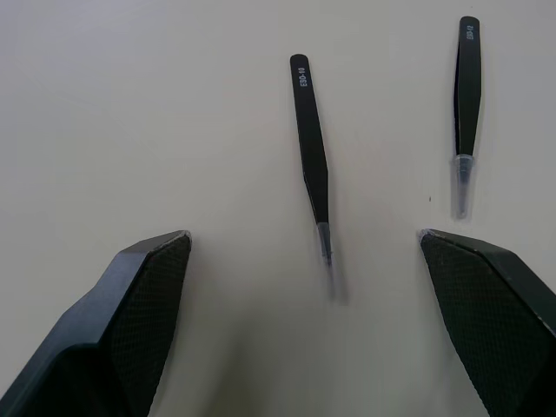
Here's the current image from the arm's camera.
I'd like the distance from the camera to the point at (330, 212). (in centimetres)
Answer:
11.4
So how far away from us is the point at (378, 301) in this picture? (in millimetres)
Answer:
103
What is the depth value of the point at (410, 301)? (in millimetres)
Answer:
102
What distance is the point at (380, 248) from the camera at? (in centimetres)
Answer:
10.9
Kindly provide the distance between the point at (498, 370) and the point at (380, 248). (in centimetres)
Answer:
4.8
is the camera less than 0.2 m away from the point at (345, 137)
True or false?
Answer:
true
